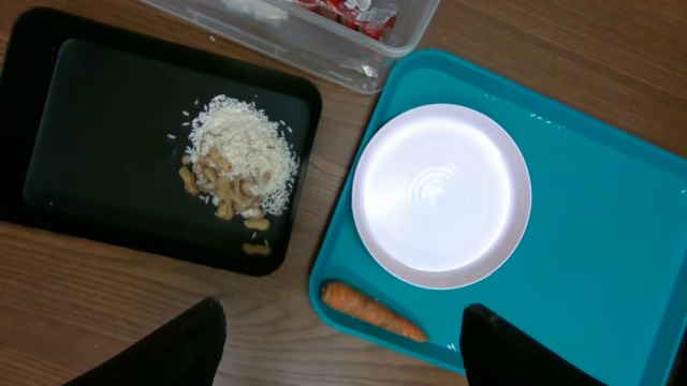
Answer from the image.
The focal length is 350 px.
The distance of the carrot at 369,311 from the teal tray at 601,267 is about 27.4 cm.
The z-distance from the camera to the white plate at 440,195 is 36.9 cm.
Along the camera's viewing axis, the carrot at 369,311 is 34.3 cm out.
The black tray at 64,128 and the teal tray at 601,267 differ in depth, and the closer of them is the black tray.
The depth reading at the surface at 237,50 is 35.0 cm.
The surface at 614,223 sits 39.3 cm from the camera.
